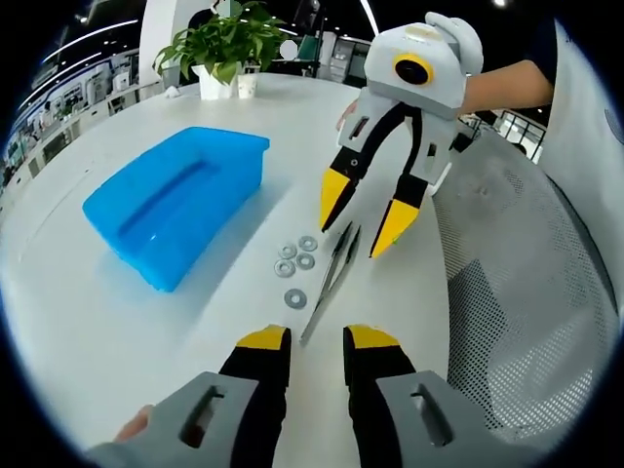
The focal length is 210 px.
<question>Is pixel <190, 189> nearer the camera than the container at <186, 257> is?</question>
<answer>no</answer>
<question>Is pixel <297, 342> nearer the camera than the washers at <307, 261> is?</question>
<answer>yes</answer>
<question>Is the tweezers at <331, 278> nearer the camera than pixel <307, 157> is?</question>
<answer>yes</answer>
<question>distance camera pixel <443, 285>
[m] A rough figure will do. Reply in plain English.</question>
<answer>Relative to the camera, pixel <443, 285> sits at a depth of 0.17 m.</answer>
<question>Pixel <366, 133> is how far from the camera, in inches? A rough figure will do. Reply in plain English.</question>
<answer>The estimated depth of pixel <366, 133> from the camera is 6 in.</answer>
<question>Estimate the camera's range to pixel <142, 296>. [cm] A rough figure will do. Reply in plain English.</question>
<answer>Looking through the camera, pixel <142, 296> is about 11 cm away.</answer>
